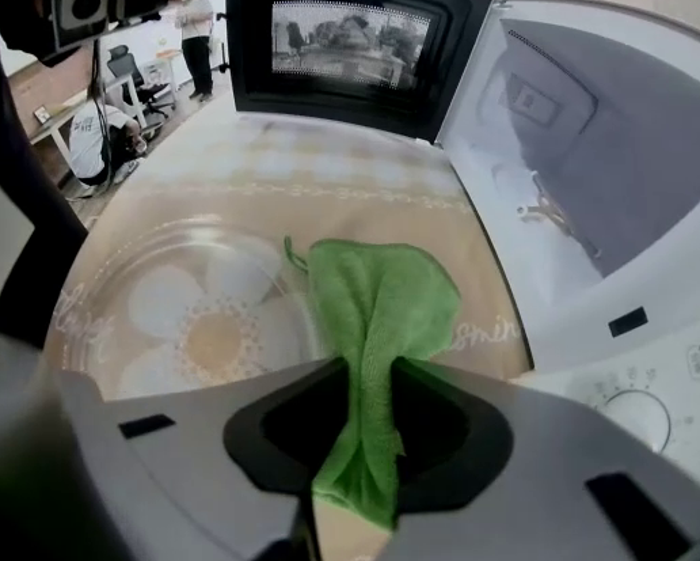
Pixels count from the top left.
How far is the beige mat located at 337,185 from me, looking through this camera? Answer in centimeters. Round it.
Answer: Close to 21 cm.
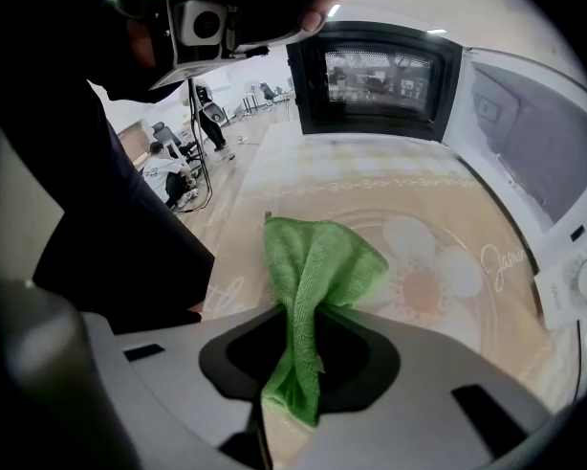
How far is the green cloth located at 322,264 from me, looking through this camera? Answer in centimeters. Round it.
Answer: Close to 11 cm.
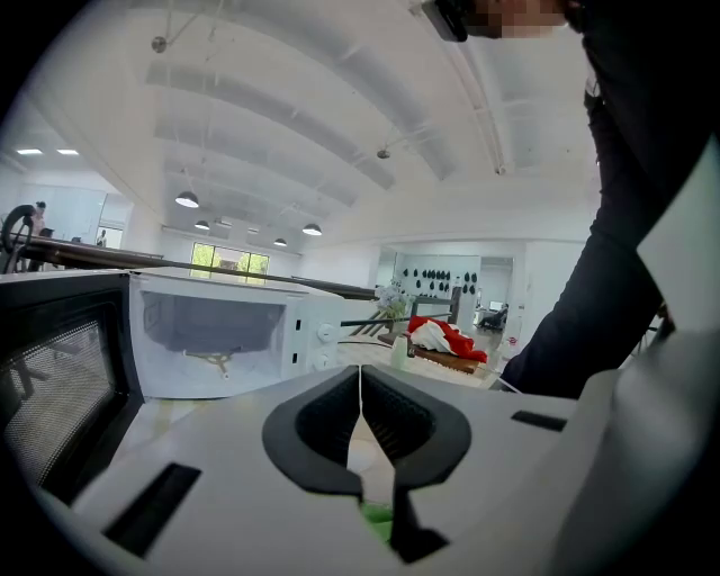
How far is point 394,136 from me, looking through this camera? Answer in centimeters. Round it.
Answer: Close to 233 cm.
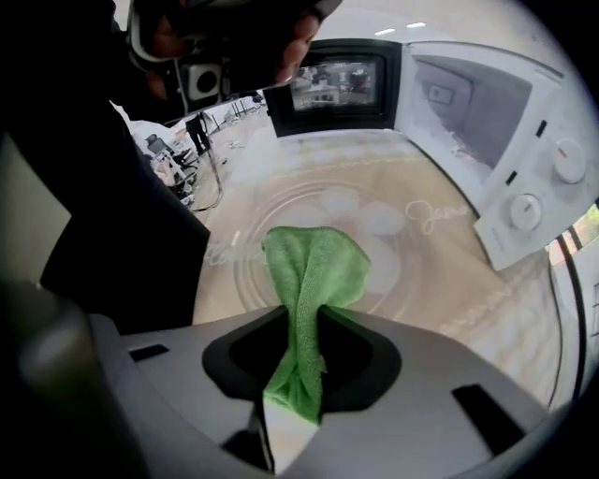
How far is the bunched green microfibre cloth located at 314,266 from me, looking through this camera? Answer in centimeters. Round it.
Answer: Close to 11 cm.
